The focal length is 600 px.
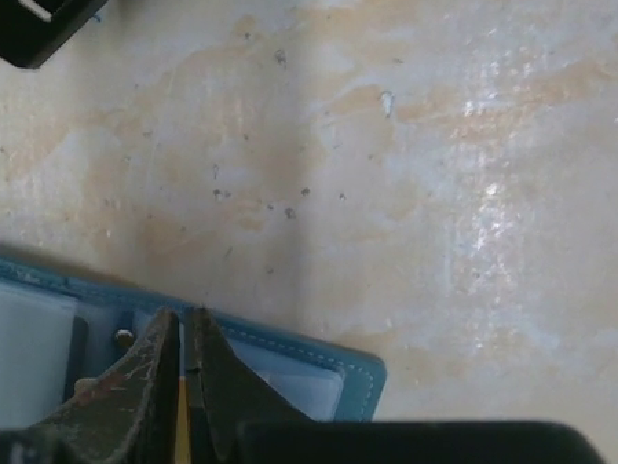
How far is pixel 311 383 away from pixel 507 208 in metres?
0.07

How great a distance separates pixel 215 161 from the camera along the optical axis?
169 mm

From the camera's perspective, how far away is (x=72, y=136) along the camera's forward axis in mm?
168

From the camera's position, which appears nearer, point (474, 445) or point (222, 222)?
point (474, 445)

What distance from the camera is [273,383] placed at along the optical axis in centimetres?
18.4

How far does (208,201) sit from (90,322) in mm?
56

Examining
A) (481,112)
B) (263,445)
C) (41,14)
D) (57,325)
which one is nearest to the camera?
(263,445)

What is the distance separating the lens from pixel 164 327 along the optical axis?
0.405 feet

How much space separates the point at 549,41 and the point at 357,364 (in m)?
0.10

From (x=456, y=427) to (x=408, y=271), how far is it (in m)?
0.14

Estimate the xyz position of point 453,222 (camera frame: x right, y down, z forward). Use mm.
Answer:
(38, -3, 170)

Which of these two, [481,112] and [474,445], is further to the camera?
[481,112]

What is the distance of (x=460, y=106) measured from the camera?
0.531ft

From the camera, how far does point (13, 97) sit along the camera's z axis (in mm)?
166

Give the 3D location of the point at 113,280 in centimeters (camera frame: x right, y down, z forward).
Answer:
(-6.2, 1.5, 18.1)

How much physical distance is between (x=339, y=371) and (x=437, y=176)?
0.208 ft

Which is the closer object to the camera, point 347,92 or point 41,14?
point 41,14

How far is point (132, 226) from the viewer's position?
17.5cm

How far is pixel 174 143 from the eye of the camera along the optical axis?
16.8 centimetres

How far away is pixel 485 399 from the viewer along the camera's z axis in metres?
0.18

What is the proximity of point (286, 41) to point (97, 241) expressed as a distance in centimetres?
8.2

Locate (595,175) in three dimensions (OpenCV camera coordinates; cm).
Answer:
(7.1, -1.4, 16.5)

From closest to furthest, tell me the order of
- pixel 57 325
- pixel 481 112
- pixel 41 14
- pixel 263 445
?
pixel 263 445 < pixel 41 14 < pixel 481 112 < pixel 57 325
